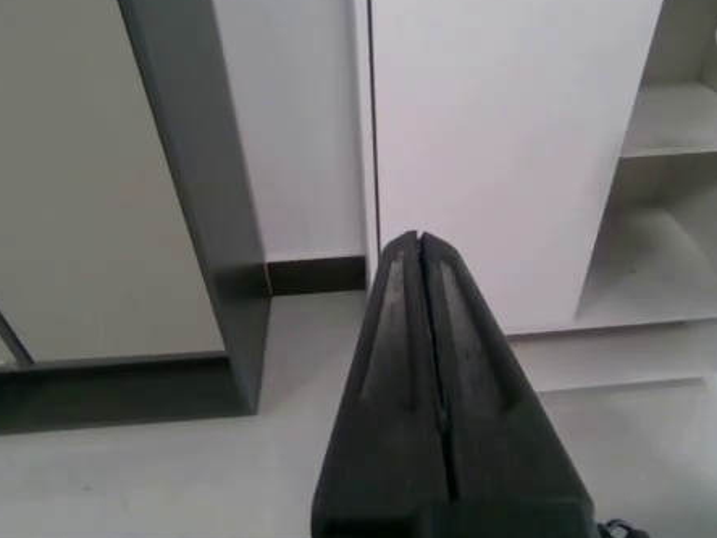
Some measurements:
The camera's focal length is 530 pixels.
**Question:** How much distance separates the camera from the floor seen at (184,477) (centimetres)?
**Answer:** Its depth is about 62.1cm.

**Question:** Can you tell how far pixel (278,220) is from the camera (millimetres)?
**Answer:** 794mm or so.

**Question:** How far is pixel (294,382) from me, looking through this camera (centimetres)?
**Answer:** That's 72.3cm.

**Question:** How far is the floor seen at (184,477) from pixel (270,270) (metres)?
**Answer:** About 0.334m.

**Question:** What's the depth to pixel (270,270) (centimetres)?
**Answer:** I'd say 84.1cm.

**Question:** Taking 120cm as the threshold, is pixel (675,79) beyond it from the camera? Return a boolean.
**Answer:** false

